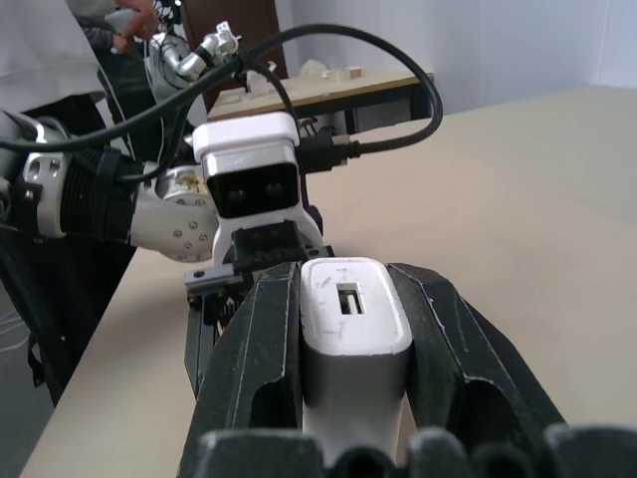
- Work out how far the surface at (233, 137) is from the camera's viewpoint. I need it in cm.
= 17.4
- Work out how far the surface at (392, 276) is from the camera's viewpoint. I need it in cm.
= 9.7
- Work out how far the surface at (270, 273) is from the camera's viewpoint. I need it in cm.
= 8.7
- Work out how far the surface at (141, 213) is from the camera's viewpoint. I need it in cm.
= 26.8
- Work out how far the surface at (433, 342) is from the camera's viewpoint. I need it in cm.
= 6.8
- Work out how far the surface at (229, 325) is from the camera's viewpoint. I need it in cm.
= 6.9
